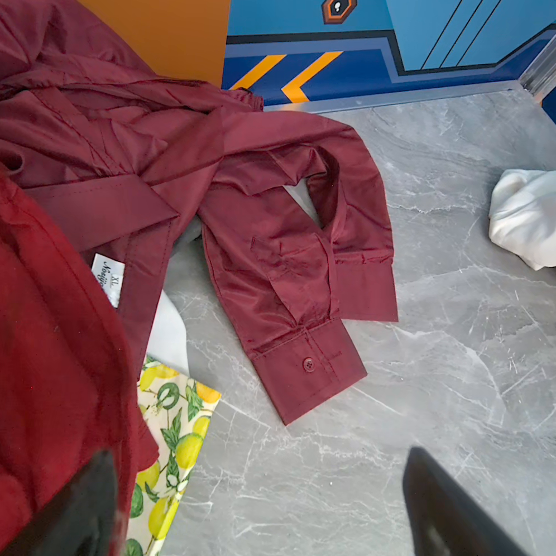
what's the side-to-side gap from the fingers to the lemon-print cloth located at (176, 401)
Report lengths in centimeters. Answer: left 6.7 cm
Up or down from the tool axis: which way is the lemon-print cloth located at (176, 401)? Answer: down
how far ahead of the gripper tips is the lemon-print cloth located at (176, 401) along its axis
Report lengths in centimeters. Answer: approx. 15.9 cm
